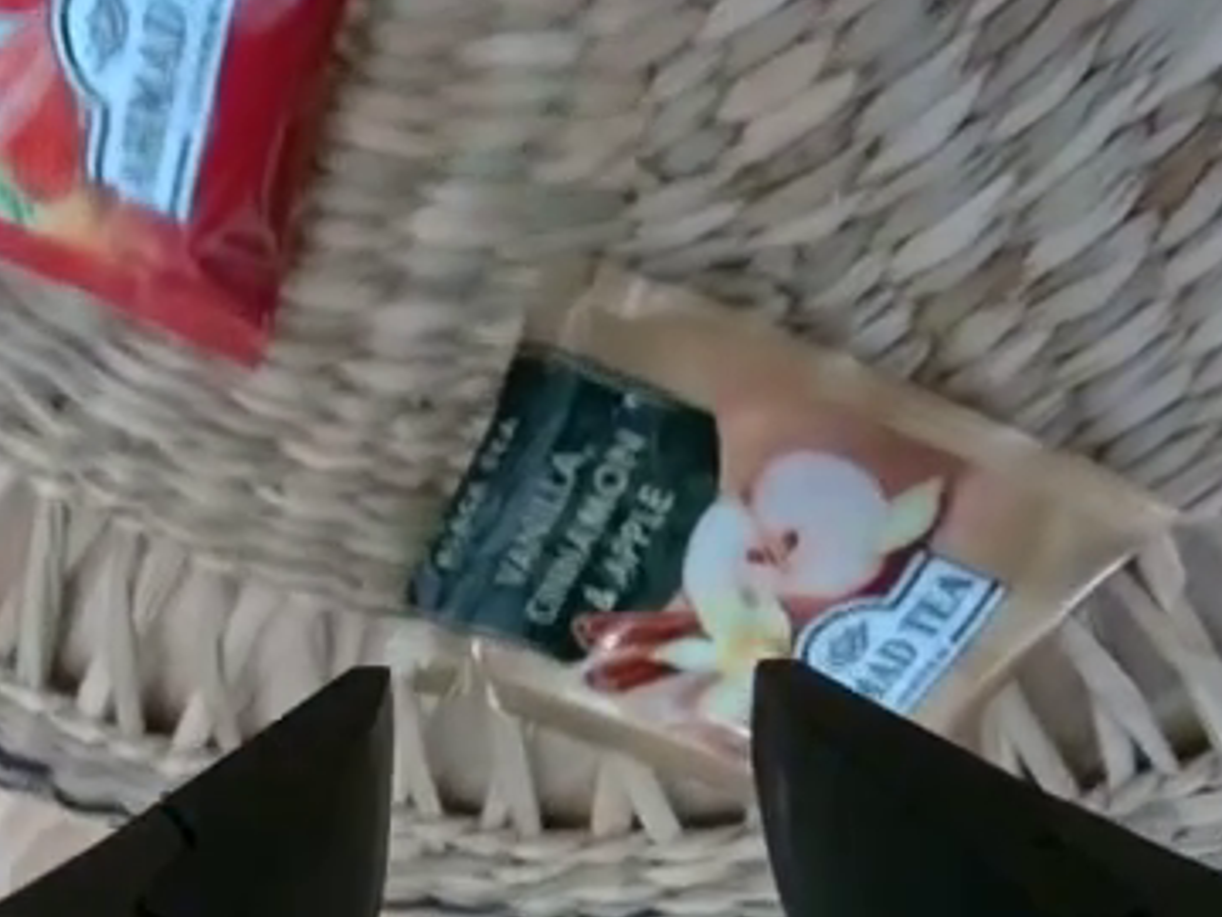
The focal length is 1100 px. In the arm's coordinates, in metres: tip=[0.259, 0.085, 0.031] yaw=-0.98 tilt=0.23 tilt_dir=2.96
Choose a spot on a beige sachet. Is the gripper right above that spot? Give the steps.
Beige sachet: at (779, 551)
Where the gripper would land: (601, 560)
Offset right in the image ≈ 0.022 m
Offset up in the image ≈ 0.004 m
Image right, in the arm's axes = (cos(yaw), sin(yaw)) = (cos(-0.98), sin(-0.98)) = (0.557, -0.830)
Image up, in the arm's axes = (-sin(yaw), cos(yaw)) = (0.830, 0.557)
Move = offset right · image right + offset up · image up = 0.022 · (0.557, -0.830) + 0.004 · (0.830, 0.557) = (0.016, -0.016) m
Goal = tip + move = (0.259, 0.085) + (0.016, -0.016) = (0.275, 0.069) m
Distance to move = √(0.016² + (-0.016)²) = 0.023 m
Lined up (within 0.02 m)? 0.023 ≥ 0.02, so no
